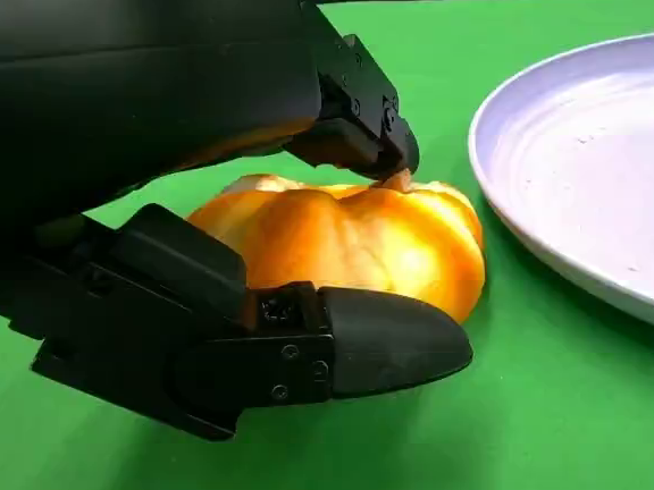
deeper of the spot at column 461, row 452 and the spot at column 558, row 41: spot at column 558, row 41
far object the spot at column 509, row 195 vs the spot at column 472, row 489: spot at column 509, row 195
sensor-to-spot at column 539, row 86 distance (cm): 21.7
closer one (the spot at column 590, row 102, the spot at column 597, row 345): spot at column 597, row 345
